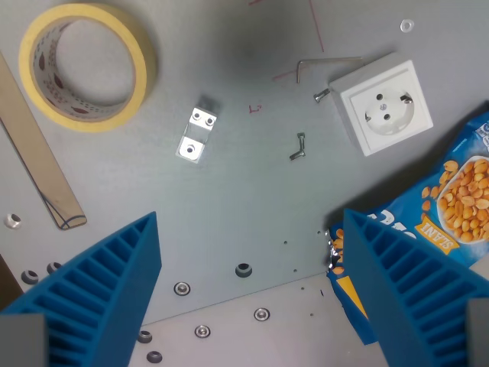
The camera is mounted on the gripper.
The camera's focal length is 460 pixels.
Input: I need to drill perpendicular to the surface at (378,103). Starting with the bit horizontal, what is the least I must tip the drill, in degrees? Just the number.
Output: 84
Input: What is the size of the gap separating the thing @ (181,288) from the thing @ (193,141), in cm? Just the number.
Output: 14.4
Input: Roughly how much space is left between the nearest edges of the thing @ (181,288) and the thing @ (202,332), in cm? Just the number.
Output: 3.9
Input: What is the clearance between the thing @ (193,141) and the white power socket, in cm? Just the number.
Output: 10.0
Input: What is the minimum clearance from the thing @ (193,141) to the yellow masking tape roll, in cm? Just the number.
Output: 3.8
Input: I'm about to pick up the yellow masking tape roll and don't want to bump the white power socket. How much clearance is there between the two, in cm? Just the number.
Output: 14.8
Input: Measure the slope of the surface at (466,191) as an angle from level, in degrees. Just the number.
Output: 4
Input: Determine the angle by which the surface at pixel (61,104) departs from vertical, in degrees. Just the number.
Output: 3
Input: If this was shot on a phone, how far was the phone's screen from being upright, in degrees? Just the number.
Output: 70
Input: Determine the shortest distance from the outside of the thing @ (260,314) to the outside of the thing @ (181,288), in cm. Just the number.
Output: 7.3
